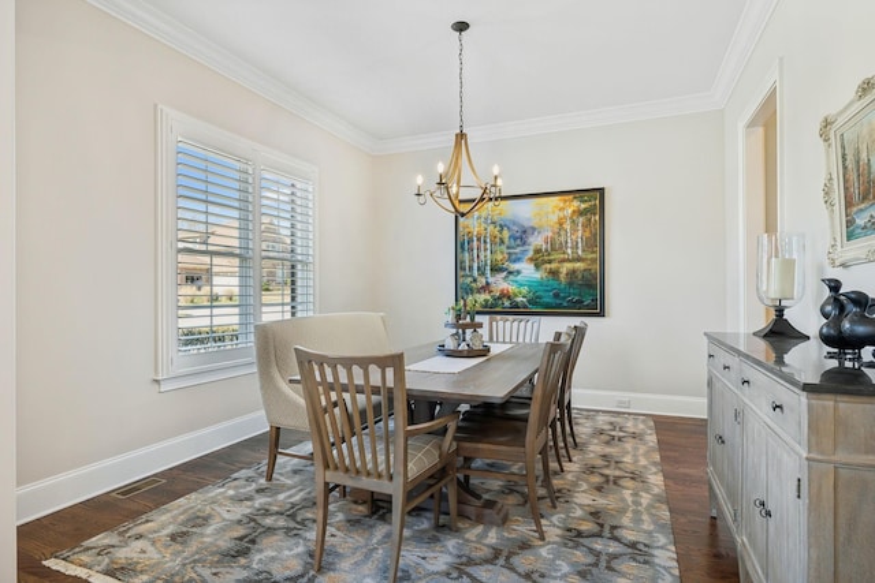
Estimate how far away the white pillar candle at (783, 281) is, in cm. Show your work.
Edges: (782, 257), (780, 299)
Real size ≈ 19.3 cm
Apparent size = √((782 - 780)² + (299 - 257)²) = 42 px
Focal length ≈ 490 px
Distance from the camera = focal length × real size / apparent size = 490 × 19.3 / 42 = 225.2 cm
